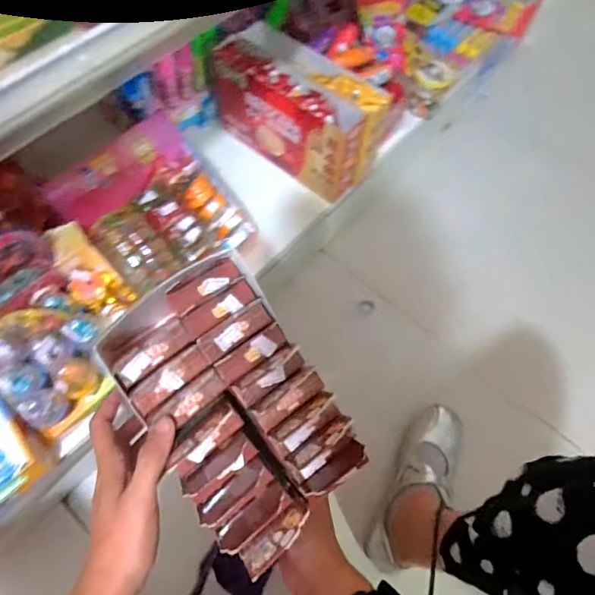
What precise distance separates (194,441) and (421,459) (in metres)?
0.450

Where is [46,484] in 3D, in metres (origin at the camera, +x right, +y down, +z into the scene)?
(-0.300, 0.224, 0.565)

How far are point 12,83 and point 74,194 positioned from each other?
27.9 cm

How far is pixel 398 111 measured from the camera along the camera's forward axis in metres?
0.773

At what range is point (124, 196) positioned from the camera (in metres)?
0.622

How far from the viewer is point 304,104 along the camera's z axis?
0.650 m

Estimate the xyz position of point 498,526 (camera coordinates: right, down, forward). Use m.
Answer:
(0.193, 0.220, 0.453)

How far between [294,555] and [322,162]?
51.1cm

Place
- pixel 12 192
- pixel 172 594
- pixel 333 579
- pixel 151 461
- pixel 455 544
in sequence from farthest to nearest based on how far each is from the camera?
1. pixel 172 594
2. pixel 12 192
3. pixel 455 544
4. pixel 333 579
5. pixel 151 461

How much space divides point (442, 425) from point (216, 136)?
23.98 inches

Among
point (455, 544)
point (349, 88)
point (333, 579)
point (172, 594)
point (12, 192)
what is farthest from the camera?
point (172, 594)

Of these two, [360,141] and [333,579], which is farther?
[360,141]

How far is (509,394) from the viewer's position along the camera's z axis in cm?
82.5

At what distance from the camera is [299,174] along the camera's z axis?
74.1 cm

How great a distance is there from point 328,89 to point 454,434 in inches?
21.48

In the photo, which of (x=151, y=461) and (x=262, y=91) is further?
(x=262, y=91)

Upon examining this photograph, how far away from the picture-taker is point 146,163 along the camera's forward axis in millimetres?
628

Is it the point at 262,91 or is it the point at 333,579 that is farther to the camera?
the point at 262,91

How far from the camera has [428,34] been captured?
800 mm

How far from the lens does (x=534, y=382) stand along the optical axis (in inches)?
32.08

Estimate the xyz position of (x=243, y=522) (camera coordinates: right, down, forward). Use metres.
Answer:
(-0.042, 0.175, 0.368)

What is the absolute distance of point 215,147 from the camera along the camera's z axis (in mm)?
832

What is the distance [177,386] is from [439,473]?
48.7cm
